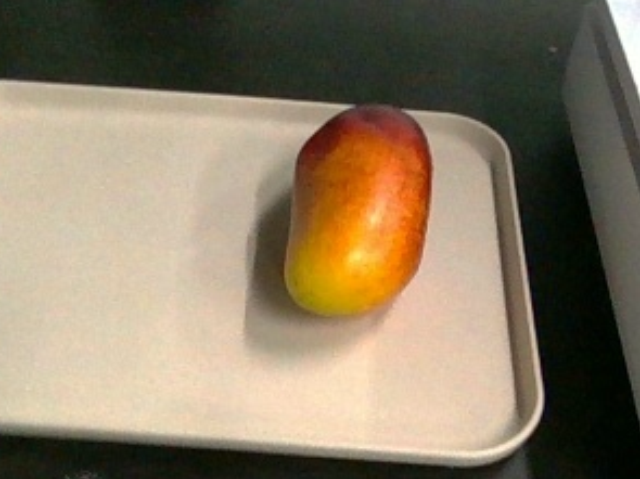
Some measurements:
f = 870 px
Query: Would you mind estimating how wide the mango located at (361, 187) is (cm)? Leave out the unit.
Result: 5.8
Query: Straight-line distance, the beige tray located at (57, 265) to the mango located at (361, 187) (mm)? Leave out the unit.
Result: 142
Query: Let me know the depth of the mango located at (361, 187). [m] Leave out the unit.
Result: 0.356
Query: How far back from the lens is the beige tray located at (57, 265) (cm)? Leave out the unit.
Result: 38.7
